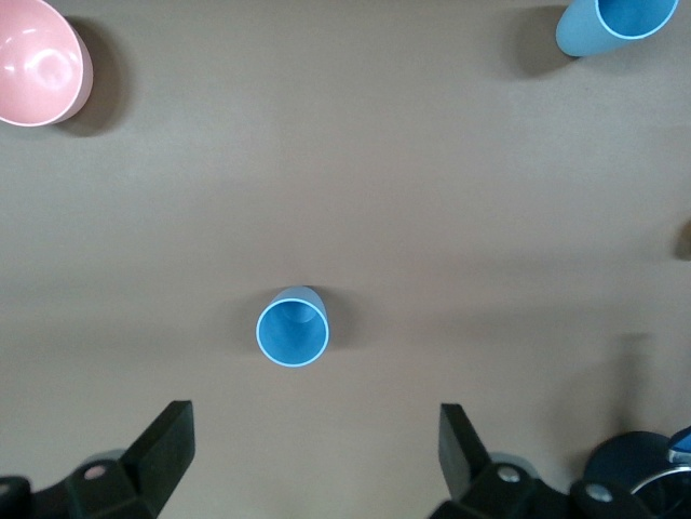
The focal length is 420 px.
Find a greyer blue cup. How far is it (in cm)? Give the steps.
Location: (594, 26)
Edges: (557, 28), (660, 28)
Size in the image = 660 − 557 = 103 px
True size ≈ 10.3 cm
Distance from the camera = focal length × true size ÷ size in the image = 420 × 10.3 ÷ 103 = 42.0 cm
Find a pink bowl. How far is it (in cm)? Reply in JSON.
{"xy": [46, 72], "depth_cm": 49.1}
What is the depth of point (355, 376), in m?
0.580
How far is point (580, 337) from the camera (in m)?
0.566
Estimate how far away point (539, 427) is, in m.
0.595
